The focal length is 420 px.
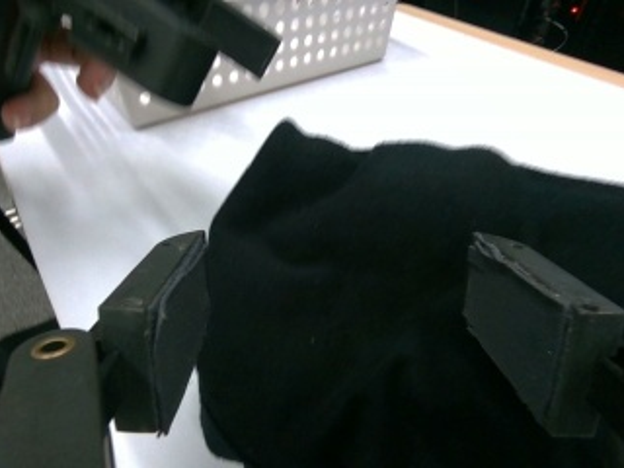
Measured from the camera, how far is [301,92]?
1.239 ft

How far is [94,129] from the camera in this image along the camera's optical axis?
0.323 meters

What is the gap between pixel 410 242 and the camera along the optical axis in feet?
0.365

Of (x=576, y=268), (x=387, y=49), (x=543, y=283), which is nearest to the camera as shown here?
(x=543, y=283)

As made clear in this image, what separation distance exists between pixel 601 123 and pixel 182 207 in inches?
13.30

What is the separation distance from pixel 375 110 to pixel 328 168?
0.796ft

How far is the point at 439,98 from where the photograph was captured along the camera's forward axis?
1.241 feet

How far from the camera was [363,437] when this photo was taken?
0.098 m

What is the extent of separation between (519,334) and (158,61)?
0.122m

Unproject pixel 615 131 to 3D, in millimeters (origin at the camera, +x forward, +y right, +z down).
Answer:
(342, 241, -82)

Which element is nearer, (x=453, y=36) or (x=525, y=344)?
(x=525, y=344)

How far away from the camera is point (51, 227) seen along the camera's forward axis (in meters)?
0.243

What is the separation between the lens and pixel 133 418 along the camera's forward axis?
0.064 metres

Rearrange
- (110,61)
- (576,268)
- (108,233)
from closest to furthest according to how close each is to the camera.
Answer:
(576,268), (110,61), (108,233)

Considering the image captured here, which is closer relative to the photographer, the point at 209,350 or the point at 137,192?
the point at 209,350

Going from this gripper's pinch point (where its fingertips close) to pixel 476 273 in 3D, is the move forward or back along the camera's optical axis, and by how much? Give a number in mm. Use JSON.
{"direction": "back", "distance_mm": 20}

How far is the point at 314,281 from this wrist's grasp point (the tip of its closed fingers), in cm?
1.0

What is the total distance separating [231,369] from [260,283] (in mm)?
25

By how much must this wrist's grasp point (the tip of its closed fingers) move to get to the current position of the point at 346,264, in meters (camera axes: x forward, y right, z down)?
(0.006, 0.004, 0.000)

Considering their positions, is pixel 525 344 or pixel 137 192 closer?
pixel 525 344

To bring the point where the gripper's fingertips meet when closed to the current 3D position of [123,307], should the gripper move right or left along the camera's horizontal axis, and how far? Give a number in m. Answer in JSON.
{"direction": "left", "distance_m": 0.035}

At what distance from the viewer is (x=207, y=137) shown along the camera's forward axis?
31.8 cm

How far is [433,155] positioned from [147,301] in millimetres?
92

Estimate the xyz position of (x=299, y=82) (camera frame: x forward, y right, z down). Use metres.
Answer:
(0.391, -0.012, -0.140)

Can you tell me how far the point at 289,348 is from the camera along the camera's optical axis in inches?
4.41

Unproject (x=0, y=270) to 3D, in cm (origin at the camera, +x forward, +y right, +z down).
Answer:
(106.6, -80.8, 9.4)
